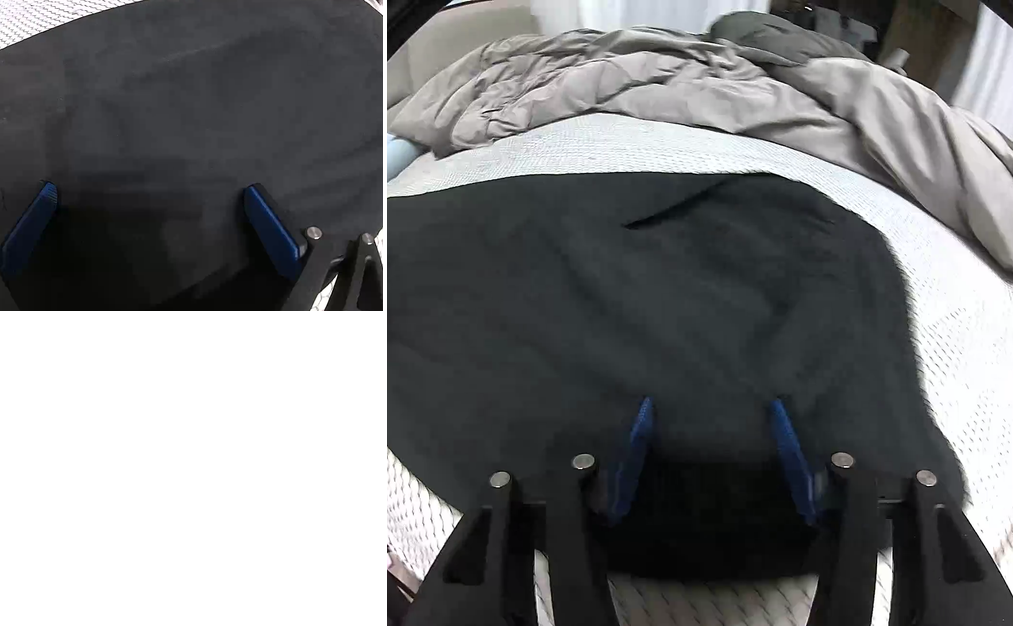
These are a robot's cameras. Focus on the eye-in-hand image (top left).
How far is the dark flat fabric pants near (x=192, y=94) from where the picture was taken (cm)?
14.5 centimetres, roughly.
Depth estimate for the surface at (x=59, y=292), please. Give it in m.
Estimated at 0.089 metres.
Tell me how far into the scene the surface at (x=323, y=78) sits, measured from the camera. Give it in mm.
The depth is 175 millimetres.
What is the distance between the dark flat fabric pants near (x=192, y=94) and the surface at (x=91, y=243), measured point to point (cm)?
Approximately 10.9 centimetres.
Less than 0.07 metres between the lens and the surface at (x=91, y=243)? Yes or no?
No.
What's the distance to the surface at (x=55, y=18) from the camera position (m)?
Somewhere near 0.161 metres.
